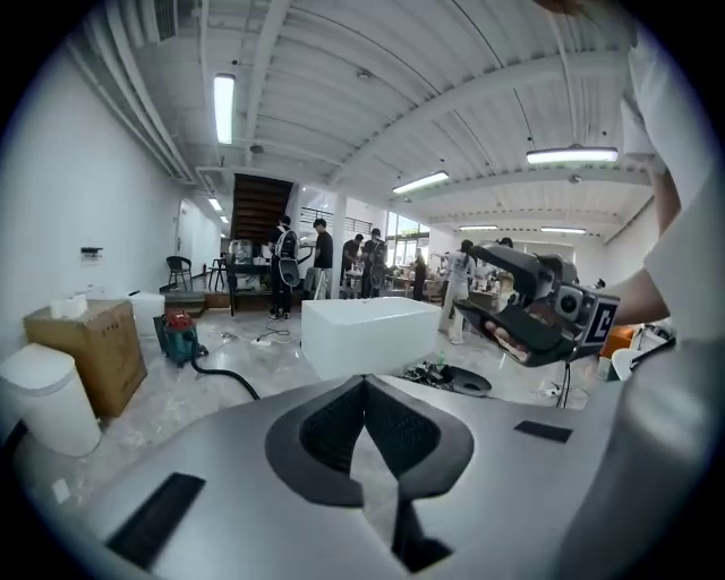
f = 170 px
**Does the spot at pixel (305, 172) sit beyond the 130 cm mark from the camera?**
Yes.

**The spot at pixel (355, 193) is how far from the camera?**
381 cm.

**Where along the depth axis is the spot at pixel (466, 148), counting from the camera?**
187 cm.

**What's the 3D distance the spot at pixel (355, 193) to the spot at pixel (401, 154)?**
166 cm.

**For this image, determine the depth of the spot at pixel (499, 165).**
198 cm.

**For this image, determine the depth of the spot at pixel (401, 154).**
238 cm.

